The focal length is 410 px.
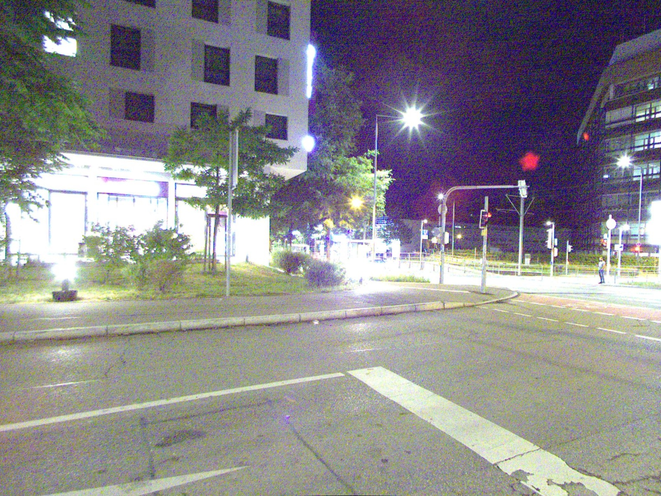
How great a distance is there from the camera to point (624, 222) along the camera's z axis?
53.7 m

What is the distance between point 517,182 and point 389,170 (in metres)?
10.8

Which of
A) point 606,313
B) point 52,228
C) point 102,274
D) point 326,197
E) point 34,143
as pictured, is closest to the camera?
point 606,313

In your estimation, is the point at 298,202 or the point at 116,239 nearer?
the point at 116,239

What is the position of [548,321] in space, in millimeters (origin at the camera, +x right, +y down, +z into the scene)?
(4618, 1499, 8351)

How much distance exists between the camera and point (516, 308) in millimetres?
10298

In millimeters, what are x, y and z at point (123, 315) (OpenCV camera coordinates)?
(-3505, 1100, 7117)

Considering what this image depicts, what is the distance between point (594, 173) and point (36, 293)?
234 feet

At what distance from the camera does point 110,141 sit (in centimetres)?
1899

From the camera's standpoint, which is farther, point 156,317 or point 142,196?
point 142,196

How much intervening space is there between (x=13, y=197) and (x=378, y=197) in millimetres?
26641

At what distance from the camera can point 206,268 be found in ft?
47.5

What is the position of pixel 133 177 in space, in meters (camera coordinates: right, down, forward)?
(-9.07, -3.13, 19.34)

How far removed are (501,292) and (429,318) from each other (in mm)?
6544

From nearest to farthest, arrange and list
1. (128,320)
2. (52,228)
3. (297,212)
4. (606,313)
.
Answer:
(128,320) → (606,313) → (52,228) → (297,212)

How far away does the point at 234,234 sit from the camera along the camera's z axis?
2114 centimetres

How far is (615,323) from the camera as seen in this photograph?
817 cm

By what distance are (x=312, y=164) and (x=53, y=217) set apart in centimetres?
1728

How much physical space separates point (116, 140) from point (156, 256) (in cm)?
1066

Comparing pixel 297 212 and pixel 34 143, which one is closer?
pixel 34 143

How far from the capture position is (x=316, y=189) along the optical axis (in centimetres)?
3017

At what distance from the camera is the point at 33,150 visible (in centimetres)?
1023

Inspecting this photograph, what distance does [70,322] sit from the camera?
257 inches
